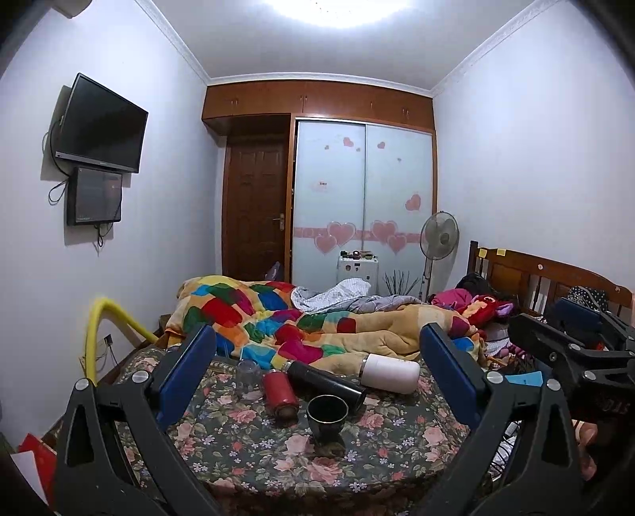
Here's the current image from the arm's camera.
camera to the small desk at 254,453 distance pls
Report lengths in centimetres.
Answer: 33.2 cm
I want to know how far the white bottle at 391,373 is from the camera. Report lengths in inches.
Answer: 19.5 in
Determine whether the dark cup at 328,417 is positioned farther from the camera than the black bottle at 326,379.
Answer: no
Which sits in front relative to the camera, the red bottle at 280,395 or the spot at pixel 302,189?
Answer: the red bottle at 280,395
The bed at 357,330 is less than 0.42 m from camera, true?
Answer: no
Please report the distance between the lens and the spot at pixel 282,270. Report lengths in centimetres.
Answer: 283.6 cm
